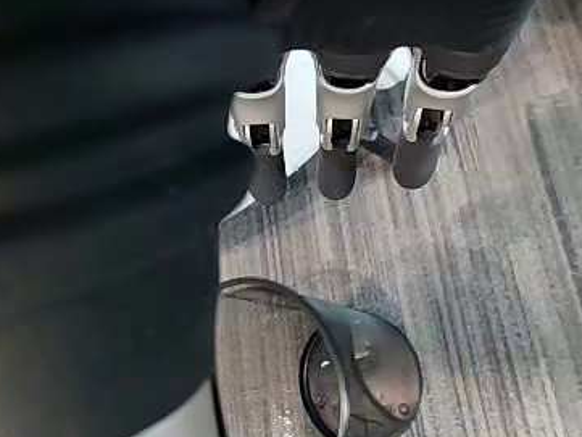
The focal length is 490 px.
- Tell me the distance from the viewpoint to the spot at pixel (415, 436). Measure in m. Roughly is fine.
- Depth: 0.62 m.
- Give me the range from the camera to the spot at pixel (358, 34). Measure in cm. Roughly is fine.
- I'd estimate 7 cm.
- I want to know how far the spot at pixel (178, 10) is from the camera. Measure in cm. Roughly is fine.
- The depth is 5 cm.
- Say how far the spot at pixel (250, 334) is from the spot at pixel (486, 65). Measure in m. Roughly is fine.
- Approximately 0.71 m.
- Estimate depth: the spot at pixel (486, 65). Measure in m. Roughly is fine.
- I'd estimate 0.10 m.
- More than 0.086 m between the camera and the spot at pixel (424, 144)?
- yes
